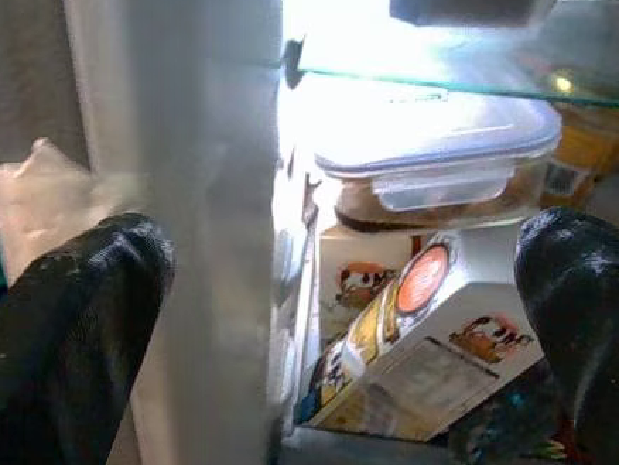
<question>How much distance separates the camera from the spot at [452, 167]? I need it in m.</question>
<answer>0.299 m.</answer>
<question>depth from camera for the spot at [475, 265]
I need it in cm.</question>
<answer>31.7 cm.</answer>
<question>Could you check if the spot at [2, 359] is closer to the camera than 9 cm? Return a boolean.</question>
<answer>True</answer>
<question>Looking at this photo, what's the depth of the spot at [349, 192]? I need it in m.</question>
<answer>0.316 m.</answer>
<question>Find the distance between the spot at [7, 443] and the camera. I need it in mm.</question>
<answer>57 mm.</answer>
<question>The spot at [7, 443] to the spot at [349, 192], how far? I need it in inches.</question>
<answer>10.5 in.</answer>
